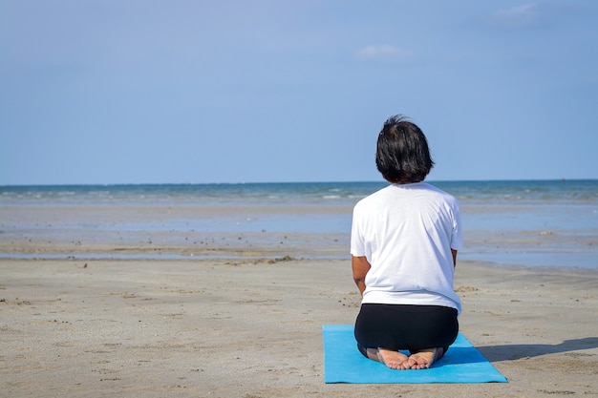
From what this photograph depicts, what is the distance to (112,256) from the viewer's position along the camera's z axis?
1373cm

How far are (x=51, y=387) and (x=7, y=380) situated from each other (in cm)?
35

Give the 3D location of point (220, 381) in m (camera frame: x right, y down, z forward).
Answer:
(-0.45, 1.05, 4.65)

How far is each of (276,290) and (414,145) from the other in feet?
15.5

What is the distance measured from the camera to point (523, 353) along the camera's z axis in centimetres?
545

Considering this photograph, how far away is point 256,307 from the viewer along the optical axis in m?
7.66

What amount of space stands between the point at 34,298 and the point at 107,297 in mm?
728

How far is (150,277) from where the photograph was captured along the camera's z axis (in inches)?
408

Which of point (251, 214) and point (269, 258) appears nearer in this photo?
point (269, 258)

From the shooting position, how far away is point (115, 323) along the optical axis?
6758mm

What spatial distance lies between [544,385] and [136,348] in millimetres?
2754

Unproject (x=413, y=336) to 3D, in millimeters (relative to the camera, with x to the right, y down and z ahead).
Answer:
(683, 823, 4820)

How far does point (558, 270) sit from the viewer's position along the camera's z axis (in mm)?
10875

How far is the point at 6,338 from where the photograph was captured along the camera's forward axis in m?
6.04

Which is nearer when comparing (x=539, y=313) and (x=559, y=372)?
(x=559, y=372)

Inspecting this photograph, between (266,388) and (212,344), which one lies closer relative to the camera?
(266,388)

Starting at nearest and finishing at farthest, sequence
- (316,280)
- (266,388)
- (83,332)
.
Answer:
(266,388), (83,332), (316,280)

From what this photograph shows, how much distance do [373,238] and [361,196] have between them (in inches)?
2072

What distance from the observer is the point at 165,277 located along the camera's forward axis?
1038cm

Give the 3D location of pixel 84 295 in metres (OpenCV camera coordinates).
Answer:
(-2.28, 1.03, 8.57)

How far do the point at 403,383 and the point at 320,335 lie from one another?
1671 millimetres

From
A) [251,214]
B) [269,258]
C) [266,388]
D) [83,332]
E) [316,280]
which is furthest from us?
[251,214]

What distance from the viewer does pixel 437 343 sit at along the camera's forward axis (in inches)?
192
